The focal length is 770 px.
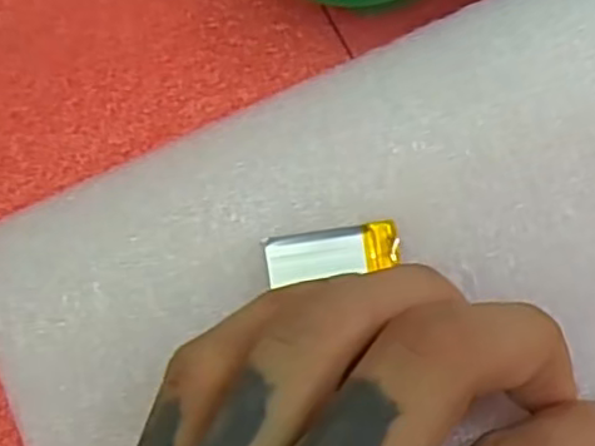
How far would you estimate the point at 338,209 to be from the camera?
18.4 cm

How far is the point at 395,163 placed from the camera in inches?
7.31

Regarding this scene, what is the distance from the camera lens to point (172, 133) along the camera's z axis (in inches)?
7.94

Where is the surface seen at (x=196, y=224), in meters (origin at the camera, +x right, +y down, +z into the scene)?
(-0.024, 0.000, 0.183)

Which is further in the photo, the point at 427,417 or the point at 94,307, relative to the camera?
the point at 94,307

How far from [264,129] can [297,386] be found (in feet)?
0.25

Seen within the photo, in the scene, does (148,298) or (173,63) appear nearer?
(148,298)

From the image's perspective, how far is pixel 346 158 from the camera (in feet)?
0.61

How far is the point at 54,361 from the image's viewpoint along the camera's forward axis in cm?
17.7

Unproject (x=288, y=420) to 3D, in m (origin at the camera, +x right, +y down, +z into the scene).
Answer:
(-0.002, 0.034, 0.133)

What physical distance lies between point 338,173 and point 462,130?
0.104 ft

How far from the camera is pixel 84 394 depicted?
0.577 ft

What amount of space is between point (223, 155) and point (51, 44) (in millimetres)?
62

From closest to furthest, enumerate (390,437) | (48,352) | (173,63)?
(390,437), (48,352), (173,63)

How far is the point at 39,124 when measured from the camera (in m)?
0.20

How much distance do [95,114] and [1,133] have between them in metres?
0.03

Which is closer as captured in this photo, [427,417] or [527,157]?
[427,417]

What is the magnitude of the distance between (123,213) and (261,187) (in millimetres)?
34

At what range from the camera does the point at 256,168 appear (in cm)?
18.6

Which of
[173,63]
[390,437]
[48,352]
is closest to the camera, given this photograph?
[390,437]

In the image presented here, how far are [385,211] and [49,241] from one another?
0.08 meters

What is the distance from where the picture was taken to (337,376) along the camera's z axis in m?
0.14

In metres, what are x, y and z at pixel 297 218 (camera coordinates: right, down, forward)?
(0.000, -0.001, 0.184)
